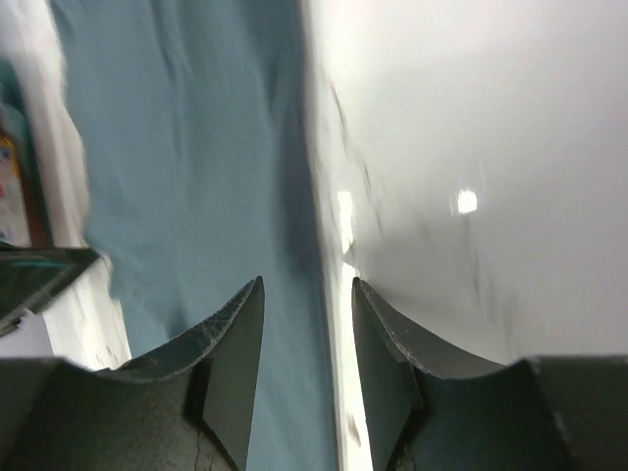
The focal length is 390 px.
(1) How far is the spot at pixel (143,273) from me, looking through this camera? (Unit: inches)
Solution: Around 12.0 in
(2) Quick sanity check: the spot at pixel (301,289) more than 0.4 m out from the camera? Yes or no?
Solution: No
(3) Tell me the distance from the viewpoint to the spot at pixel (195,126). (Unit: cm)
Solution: Around 20.7 cm
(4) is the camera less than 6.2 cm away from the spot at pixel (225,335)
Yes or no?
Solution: No
